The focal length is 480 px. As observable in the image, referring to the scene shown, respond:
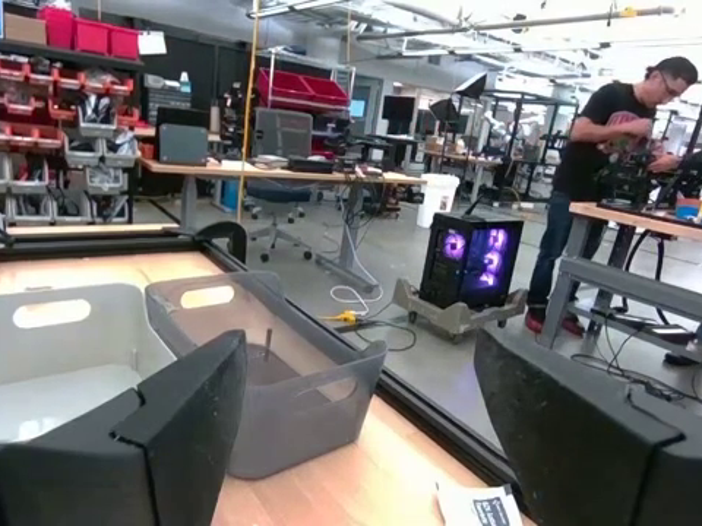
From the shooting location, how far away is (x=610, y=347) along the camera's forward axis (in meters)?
2.50

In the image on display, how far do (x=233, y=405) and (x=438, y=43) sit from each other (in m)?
5.32

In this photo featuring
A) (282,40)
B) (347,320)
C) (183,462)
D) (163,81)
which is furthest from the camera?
(282,40)

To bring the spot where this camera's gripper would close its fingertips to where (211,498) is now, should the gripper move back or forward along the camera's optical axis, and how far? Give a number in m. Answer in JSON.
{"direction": "back", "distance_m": 0.029}

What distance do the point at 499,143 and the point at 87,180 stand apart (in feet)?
12.83

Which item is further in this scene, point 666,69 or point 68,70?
point 666,69

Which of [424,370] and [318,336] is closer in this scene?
[318,336]

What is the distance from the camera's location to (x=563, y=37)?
15.071 feet

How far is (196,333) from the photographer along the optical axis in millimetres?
468

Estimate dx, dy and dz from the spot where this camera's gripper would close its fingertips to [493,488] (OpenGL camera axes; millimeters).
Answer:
(106, -153, -258)

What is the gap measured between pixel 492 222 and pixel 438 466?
204.4 centimetres

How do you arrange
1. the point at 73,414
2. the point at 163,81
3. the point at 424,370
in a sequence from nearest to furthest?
1. the point at 73,414
2. the point at 424,370
3. the point at 163,81

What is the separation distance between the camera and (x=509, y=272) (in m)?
2.50

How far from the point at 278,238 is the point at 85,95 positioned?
1.99m

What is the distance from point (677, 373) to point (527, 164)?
2766 millimetres

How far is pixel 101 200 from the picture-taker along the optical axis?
1954 millimetres

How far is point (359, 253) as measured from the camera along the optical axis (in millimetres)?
3513

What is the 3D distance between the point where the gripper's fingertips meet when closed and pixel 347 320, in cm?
229.2

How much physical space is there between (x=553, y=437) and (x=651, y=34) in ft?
17.57

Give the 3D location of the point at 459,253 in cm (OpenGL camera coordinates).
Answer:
(50.5, 4.4, -226.7)

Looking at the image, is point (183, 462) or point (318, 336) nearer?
point (183, 462)

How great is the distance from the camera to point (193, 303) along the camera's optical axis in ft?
1.53

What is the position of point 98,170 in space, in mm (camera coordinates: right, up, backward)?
(-1037, 382, -1862)

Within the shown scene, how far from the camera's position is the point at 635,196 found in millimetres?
2015

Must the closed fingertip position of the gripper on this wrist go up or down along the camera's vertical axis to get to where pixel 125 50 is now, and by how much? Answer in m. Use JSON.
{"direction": "up", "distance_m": 0.823}

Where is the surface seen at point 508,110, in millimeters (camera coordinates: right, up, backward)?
(1522, 1490, -4743)

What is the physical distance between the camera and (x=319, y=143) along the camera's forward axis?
339.8 cm
